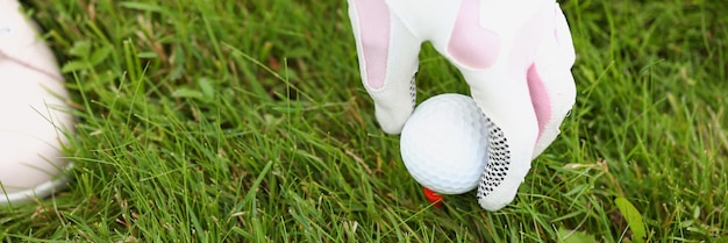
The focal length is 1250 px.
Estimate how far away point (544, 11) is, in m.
0.491
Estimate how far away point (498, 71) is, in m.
0.481
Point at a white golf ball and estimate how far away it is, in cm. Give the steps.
Pixel: (445, 144)
Edge pixels: (444, 193), (447, 94)
Apparent size = sqrt((447 - 444)^2 + (193 - 94)^2) = 99 px
Physical size: about 4.3 cm
Depth = focal length * physical size / apparent size = 1250 * 4.3 / 99 = 54.3 cm
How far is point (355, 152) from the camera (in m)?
0.628
